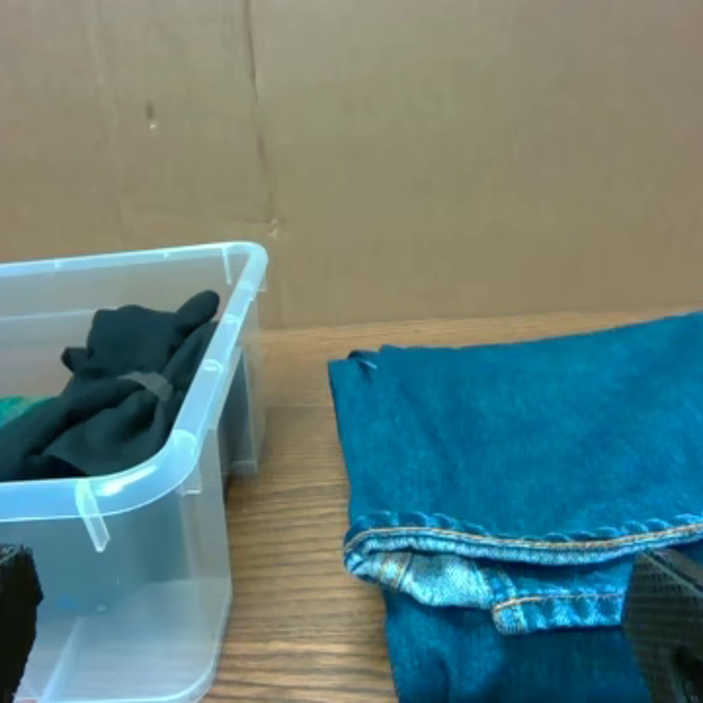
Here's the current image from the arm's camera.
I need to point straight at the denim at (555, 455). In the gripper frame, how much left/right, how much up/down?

Shift 118 mm right and 120 mm down.

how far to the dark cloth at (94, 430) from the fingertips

roughly 242 mm

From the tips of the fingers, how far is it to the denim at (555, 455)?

271 mm, roughly.

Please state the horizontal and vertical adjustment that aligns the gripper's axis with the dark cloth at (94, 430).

You'd move 116 mm left and 93 mm down.

